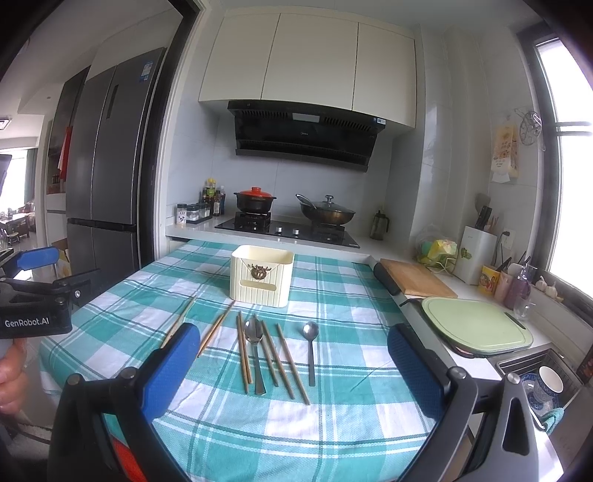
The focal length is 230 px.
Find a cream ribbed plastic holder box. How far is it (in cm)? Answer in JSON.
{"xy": [260, 271], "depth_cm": 56.7}
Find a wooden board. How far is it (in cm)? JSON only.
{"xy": [414, 280], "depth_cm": 70.0}
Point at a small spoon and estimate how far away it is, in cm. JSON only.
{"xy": [310, 330], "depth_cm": 48.8}
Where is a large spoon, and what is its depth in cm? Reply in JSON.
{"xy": [254, 332], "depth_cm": 46.1}
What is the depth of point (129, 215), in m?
0.98
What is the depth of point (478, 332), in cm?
40.5
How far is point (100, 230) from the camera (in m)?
1.01
